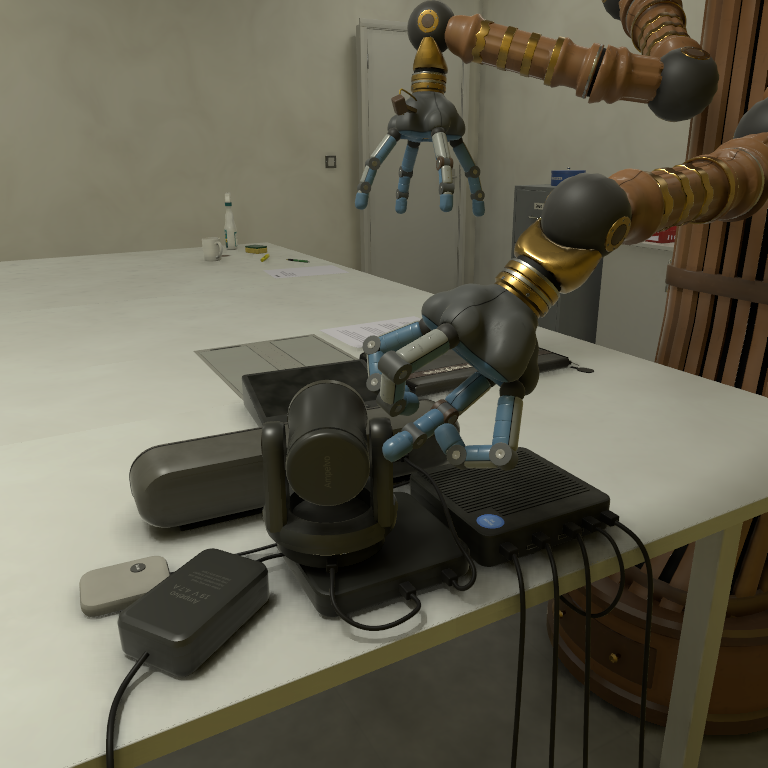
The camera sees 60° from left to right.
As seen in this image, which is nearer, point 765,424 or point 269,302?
point 765,424

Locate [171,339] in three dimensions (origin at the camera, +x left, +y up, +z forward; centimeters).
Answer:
(53.9, 11.3, 169.6)

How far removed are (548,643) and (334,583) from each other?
1.25m

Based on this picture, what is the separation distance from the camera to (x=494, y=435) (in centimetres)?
60.2

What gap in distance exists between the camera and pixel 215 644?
61.8 centimetres

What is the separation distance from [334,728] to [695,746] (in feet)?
2.40

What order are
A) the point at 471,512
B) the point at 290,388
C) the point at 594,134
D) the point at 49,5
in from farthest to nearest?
the point at 594,134, the point at 49,5, the point at 290,388, the point at 471,512

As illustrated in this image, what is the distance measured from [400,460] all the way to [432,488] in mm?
81

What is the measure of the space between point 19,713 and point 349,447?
13.94 inches

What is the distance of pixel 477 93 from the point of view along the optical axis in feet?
17.16

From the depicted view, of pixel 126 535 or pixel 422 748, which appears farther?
pixel 422 748

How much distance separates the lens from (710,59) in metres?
1.03

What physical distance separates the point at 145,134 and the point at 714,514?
4.22 meters

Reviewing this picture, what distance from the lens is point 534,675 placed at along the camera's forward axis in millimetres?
1607

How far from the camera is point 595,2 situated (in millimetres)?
4128

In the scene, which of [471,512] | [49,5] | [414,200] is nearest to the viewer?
[471,512]

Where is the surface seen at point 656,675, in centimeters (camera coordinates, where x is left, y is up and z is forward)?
(-57.9, -61.9, 142.1)

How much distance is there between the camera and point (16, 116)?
3.84 m

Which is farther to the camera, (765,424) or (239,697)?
(765,424)

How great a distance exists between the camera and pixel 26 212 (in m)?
4.00

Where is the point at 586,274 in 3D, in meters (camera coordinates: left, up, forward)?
(-0.188, 0.101, 0.620)

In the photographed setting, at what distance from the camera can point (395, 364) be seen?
561 mm

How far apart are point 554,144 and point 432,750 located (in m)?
4.17
